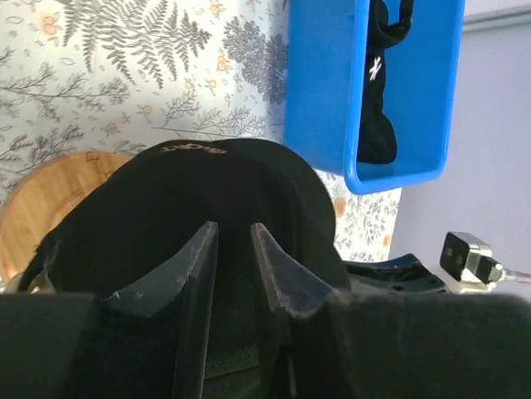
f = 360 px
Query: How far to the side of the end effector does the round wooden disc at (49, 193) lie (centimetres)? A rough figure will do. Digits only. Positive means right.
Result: -15
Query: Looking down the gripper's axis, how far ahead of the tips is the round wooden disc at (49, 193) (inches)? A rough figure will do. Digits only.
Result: 4
